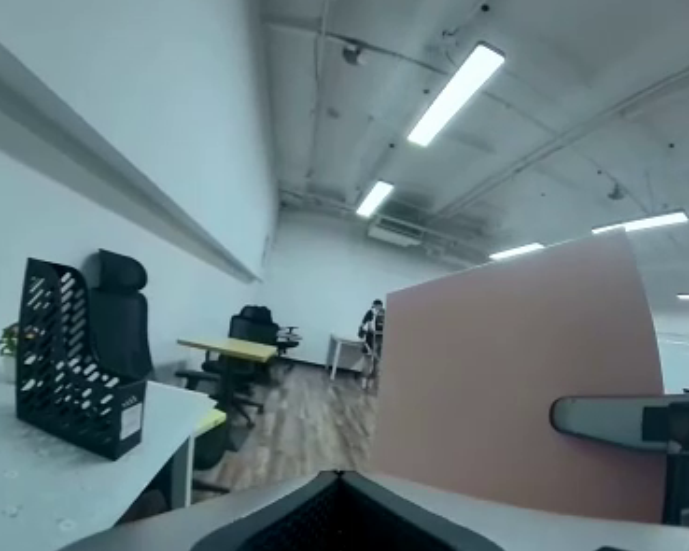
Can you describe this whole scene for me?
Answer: This is an indoor office space with white walls, a wood-look floor and long bright lights on the ceiling. Desks and black office chairs stand along the left side, with a file holder on the nearest desk. A large pinkish panel-like surface fills much of the right side, and someone or something dark stands near a table in the background.
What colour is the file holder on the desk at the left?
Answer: The file holder is black.
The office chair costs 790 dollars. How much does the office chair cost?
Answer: 790 dollars
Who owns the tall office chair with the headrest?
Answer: Can't tell from the photo.
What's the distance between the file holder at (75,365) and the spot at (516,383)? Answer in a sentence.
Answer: Going straight from the file holder at (75,365) to the spot at (516,383) covers 71 cm.
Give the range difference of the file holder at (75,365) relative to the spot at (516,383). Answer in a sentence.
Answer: Taking the spot at (516,383) as the reference, the file holder at (75,365) is farther away by 23 cm.
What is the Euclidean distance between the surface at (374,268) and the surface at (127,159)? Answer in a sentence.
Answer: The surface at (127,159) lies at a distance from the surface at (374,268) of about 496 cm.
